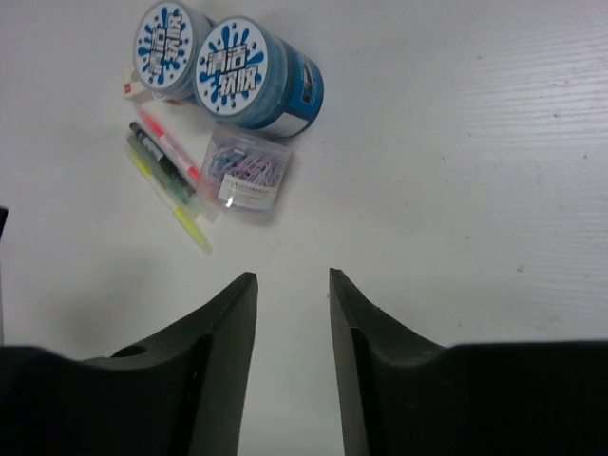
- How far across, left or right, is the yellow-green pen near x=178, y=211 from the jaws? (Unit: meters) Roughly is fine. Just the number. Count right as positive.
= -0.11
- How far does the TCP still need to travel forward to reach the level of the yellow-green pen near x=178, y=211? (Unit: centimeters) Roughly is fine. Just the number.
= 16
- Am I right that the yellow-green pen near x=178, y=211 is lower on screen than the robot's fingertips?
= no
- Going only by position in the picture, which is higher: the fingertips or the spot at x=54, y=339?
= the fingertips
